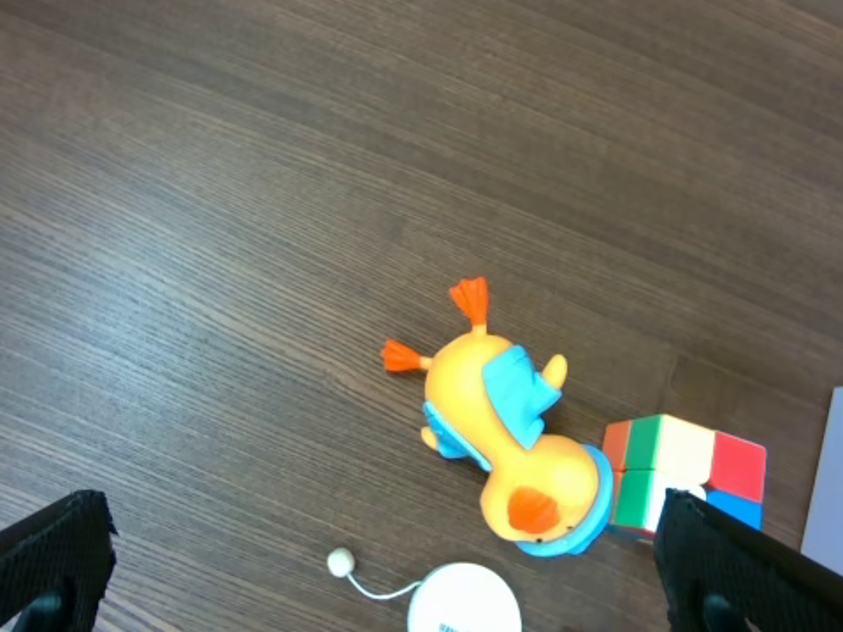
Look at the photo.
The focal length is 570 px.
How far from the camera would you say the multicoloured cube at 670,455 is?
23.8cm
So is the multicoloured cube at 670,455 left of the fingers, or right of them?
right
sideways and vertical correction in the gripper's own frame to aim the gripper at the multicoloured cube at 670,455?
right 11.9cm / down 8.5cm
